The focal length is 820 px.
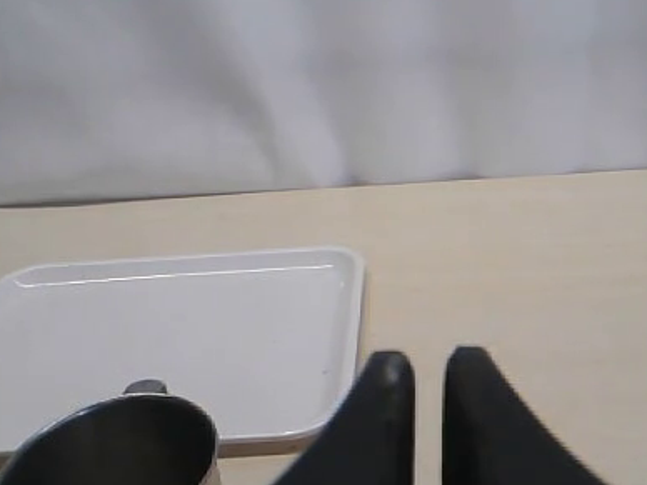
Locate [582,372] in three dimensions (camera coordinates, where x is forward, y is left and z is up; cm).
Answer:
(47.1, -15.1, -7.6)

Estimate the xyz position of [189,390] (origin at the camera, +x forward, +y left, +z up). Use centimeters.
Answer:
(50.1, 7.9, -8.8)

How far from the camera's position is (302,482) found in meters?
0.080

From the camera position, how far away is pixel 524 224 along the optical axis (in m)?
0.642

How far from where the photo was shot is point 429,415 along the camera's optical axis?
1.484 ft

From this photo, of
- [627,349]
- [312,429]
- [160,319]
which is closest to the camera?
[312,429]

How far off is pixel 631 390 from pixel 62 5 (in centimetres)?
51.8

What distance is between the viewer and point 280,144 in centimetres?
72.7

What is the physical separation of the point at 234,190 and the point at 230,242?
3.87 inches

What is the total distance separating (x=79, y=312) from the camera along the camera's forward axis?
60.0 cm

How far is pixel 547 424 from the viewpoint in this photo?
0.437 metres

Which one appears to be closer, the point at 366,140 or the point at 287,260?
the point at 287,260

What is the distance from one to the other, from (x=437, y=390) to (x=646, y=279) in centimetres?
18.5

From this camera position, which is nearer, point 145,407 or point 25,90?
point 145,407

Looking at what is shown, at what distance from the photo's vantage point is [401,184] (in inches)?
29.02

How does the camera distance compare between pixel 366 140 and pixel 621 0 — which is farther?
pixel 366 140

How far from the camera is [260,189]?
752mm

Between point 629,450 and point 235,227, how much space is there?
1.254 ft

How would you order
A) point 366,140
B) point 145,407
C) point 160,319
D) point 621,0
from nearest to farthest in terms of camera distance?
point 145,407 < point 160,319 < point 621,0 < point 366,140

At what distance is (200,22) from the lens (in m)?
0.673

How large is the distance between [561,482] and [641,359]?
0.432 metres

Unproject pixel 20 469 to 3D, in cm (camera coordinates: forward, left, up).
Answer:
(33.9, 11.7, -8.8)

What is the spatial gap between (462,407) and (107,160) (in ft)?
2.273
